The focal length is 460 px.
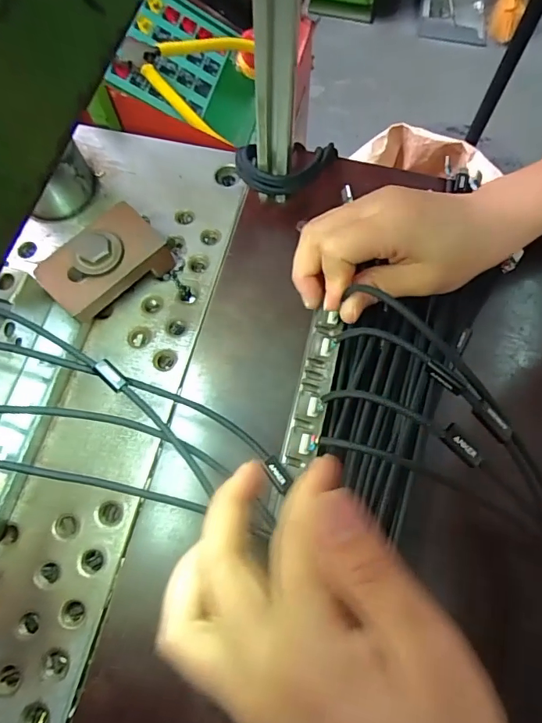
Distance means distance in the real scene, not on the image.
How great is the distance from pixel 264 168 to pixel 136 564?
26.1 centimetres

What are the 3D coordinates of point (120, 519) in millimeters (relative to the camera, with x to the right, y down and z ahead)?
(-86, 90, 262)

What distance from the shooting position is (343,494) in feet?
0.495

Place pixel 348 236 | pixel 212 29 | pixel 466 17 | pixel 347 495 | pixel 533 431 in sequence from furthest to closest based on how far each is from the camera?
pixel 466 17
pixel 212 29
pixel 533 431
pixel 348 236
pixel 347 495

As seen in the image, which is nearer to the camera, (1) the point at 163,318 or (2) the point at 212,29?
(1) the point at 163,318

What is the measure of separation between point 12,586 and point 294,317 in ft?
0.730

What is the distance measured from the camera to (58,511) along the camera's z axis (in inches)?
10.35

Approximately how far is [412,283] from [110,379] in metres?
0.176

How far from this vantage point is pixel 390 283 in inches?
10.40

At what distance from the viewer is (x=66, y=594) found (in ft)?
0.814

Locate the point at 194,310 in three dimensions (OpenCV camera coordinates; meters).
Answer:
(-0.051, -0.034, 0.308)

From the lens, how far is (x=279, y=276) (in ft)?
1.025

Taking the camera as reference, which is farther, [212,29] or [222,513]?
[212,29]

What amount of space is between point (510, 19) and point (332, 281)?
192.1 cm

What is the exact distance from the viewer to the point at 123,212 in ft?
0.973

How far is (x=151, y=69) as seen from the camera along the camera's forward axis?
40.3 cm

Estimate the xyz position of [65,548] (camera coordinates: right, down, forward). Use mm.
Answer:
(-114, 104, 256)

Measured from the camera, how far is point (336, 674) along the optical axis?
0.431ft

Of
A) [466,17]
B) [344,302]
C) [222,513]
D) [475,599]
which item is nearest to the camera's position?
[222,513]

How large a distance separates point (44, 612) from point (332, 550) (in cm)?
18.9

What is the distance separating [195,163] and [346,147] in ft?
4.765

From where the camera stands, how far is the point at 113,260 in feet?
0.925
